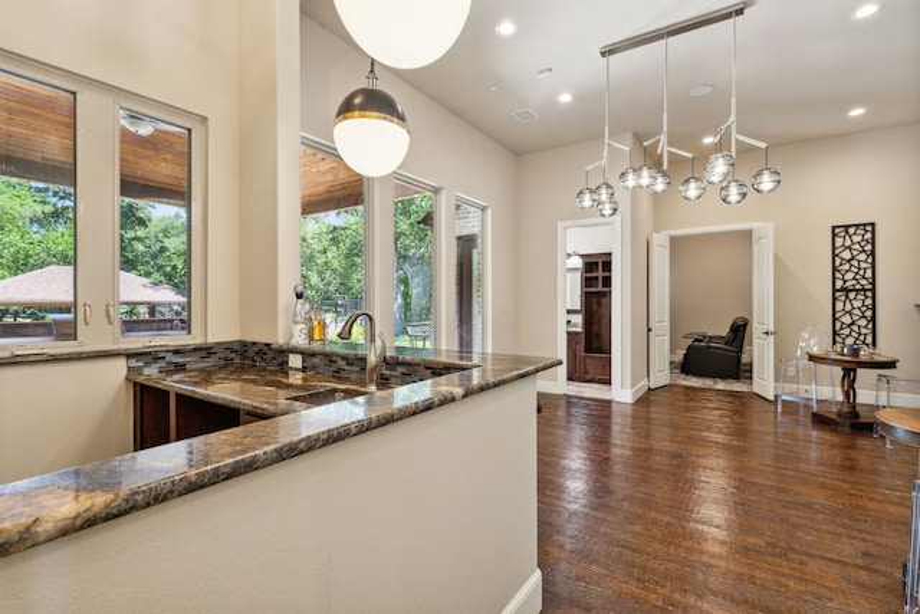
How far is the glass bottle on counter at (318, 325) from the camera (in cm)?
268.0
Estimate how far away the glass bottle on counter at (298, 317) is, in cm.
268.4
